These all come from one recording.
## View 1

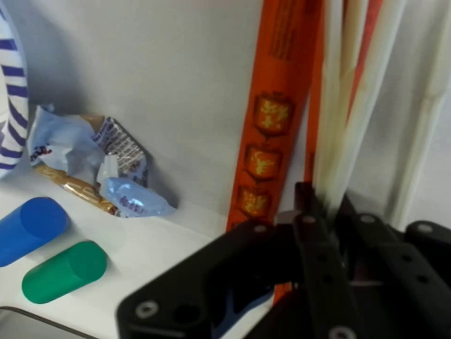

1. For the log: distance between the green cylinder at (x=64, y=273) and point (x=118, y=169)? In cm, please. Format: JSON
{"value_cm": 10.6}
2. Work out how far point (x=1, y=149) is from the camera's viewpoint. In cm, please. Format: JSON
{"value_cm": 18.4}
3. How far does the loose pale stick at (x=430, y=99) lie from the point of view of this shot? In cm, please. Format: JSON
{"value_cm": 15.1}
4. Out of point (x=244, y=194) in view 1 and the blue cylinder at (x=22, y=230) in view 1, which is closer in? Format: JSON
{"value": "point (x=244, y=194) in view 1"}
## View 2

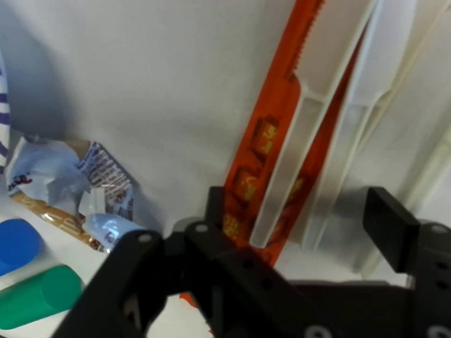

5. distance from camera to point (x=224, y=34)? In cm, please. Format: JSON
{"value_cm": 14.5}
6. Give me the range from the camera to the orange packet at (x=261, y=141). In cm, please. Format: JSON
{"value_cm": 15.9}
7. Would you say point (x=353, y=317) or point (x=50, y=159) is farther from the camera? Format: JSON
{"value": "point (x=50, y=159)"}
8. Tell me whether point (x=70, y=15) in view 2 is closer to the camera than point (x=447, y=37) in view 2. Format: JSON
{"value": false}
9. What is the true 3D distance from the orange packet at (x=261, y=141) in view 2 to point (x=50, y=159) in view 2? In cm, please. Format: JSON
{"value_cm": 9.4}
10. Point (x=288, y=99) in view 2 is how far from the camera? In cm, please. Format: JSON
{"value_cm": 14.5}
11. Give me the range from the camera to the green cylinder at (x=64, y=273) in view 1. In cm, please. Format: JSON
{"value_cm": 24.0}
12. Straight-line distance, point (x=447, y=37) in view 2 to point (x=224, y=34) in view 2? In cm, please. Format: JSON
{"value_cm": 8.6}
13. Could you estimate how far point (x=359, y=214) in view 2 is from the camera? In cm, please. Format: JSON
{"value_cm": 17.4}
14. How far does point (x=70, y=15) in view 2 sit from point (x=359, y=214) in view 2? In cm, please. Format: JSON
{"value_cm": 16.6}
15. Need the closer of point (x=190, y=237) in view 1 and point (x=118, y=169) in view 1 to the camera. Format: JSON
{"value": "point (x=118, y=169) in view 1"}
